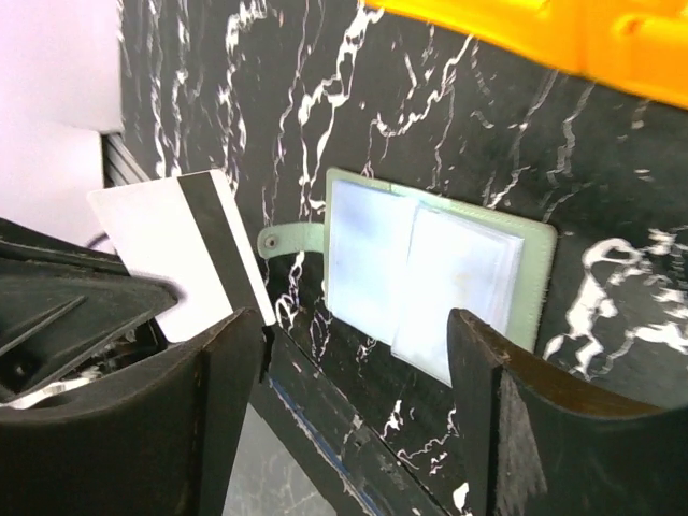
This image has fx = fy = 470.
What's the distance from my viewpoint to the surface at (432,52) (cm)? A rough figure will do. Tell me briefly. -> 23cm from the camera.
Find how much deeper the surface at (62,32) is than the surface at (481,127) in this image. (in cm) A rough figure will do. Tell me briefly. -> Estimated 32cm.
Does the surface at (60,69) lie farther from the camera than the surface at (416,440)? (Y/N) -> Y
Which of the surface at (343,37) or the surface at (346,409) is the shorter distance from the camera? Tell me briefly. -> Pretty sure it's the surface at (343,37).
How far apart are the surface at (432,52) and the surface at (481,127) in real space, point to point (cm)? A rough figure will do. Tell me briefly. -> 5cm
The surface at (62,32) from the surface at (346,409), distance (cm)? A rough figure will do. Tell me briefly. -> 52cm or so.
